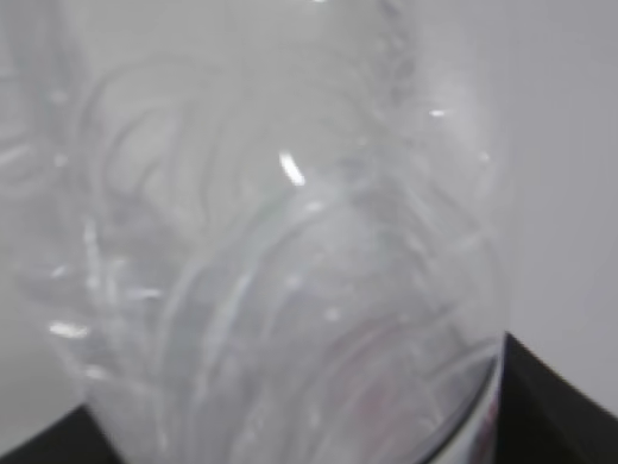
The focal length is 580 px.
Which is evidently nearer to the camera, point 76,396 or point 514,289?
point 76,396

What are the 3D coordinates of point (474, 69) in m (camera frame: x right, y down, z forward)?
(0.090, -0.088, 0.313)

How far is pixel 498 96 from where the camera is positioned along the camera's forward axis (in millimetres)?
308

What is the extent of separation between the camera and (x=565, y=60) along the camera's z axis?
0.962 ft

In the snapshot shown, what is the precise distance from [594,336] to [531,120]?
0.113 m

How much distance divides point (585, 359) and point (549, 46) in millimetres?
160

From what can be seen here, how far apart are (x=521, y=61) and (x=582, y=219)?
90mm

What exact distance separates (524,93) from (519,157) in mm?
34

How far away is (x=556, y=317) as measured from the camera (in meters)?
0.291

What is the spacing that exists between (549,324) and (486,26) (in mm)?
162

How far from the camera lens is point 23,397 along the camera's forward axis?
23.0 centimetres

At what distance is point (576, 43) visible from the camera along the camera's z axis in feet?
0.952

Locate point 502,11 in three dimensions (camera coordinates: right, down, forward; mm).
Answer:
(104, -119, 310)

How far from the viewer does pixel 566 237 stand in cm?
29.1

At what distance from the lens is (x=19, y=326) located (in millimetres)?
226

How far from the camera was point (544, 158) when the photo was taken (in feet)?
0.973

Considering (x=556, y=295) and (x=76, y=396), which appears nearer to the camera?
(x=76, y=396)

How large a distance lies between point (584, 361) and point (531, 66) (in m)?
0.153

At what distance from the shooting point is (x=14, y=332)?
22.5 cm

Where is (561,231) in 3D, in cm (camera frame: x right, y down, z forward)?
(12.8, 0.0, 29.2)
